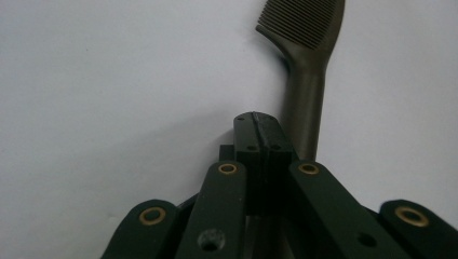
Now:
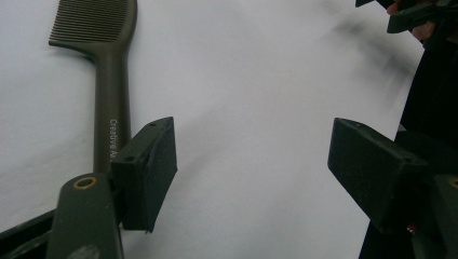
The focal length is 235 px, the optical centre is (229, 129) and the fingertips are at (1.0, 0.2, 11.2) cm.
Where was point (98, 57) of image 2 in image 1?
[295, 64]
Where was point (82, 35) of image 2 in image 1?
[288, 29]
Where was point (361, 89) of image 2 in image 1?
out of view
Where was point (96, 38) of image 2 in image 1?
[299, 38]
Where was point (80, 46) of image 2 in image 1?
[282, 43]
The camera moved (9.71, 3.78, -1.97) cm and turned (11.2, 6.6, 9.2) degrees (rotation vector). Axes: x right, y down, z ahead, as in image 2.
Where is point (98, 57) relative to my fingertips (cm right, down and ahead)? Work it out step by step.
Match in image 1: (295, 64)
Lens distortion: small
Without the rotation = (295, 64) rotated by (-11.2, -6.6, -9.2) degrees = (258, 105)
Shift in x = 258 - 98 = 160 px
Pixels from centre = 258 - 229 = 29 px
Depth = (focal length × move right - pixels from centre × move ahead) / shift = (235 × 9.71 - 29 × (-1.97)) / 160 = (2281.85 - (-57.13)) / 160 = 2338.98 / 160 = 14.6 cm
Right of the camera = (x - centre x) × depth / focal length = (98 - 229) × 14.6 / 235 = -8.1 cm
Down from the camera = (y - centre y) × depth / focal length = (57 - 129) × 14.6 / 235 = -4.5 cm
Offset = (right, down, depth) - fingertips = (-8.1, -4.5, 14.6) - (1.0, 0.2, 11.2) = (-9.1, -4.7, 3.4) cm
Would closing now pinch that exact spot? no
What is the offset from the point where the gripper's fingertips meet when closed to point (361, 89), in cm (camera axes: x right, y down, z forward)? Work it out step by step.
Match in image 1: out of view, so can't triangulate
Depth by eye ≈ 29.3 cm
Right of the camera ≈ 16.6 cm
Down from the camera ≈ -5.1 cm
Offset = (right, down, depth) - fingertips = (16.6, -5.1, 29.3) - (1.0, 0.2, 11.2) = (15.6, -5.3, 18.1) cm
Would closing now pinch that exact spot? no
